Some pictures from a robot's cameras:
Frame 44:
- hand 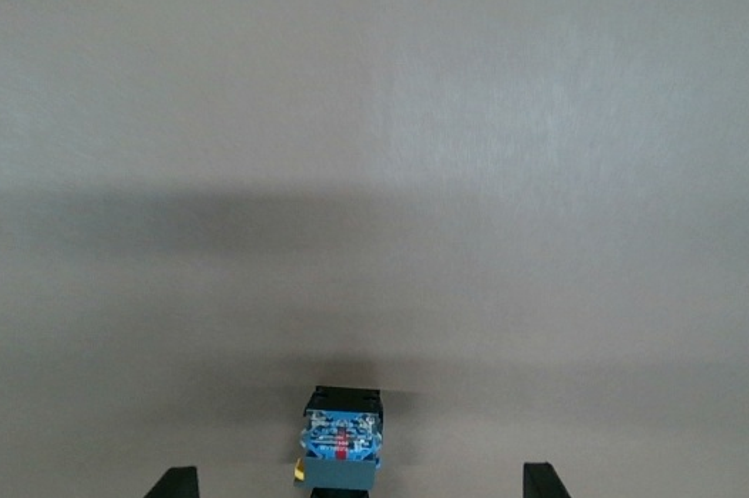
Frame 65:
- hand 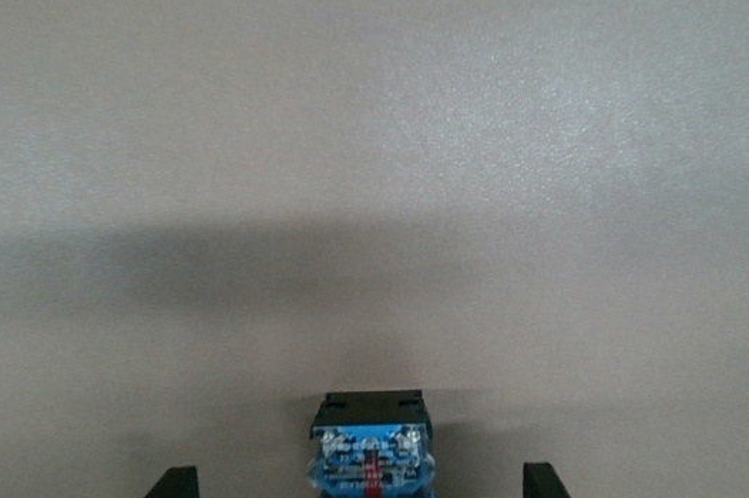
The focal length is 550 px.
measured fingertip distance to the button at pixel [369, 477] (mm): 14
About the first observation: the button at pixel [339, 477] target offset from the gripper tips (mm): 14 left / 37 down / 71 forward
